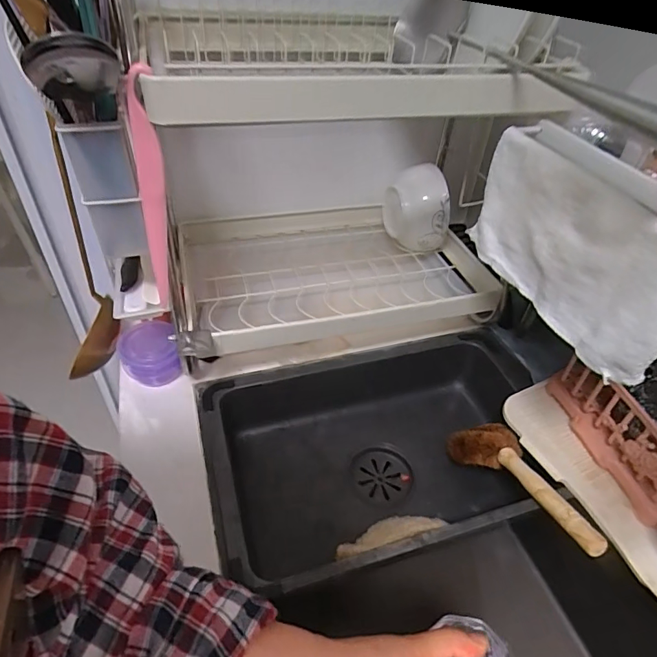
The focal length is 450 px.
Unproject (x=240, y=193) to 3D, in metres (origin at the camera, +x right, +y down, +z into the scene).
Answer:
(-0.139, -0.213, 0.712)

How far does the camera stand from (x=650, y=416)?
43.0 centimetres

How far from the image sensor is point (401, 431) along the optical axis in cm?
60.6

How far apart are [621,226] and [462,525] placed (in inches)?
11.57

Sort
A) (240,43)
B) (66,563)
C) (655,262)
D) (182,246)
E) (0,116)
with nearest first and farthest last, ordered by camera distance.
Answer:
(66,563)
(655,262)
(240,43)
(0,116)
(182,246)

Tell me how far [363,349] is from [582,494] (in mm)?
289

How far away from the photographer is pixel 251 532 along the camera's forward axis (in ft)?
1.663

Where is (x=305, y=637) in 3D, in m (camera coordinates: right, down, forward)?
(-0.015, 0.199, 0.292)

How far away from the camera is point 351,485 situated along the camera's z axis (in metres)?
0.557

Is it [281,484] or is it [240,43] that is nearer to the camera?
[240,43]

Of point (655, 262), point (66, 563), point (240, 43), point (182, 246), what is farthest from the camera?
point (182, 246)

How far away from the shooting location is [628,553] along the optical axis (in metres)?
0.424

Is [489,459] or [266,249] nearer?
[489,459]

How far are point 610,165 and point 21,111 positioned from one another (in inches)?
22.12

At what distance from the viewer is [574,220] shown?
0.349 meters

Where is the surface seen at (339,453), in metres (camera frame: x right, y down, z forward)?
(0.014, 0.160, 0.582)

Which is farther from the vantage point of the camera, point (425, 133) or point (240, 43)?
point (425, 133)

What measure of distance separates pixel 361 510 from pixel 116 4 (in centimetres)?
52.7

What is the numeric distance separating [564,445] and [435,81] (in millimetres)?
396

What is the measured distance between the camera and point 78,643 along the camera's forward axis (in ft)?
0.846

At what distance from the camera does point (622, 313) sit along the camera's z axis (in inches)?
12.81

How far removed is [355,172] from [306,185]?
8.2 centimetres

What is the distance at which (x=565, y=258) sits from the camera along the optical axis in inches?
14.31
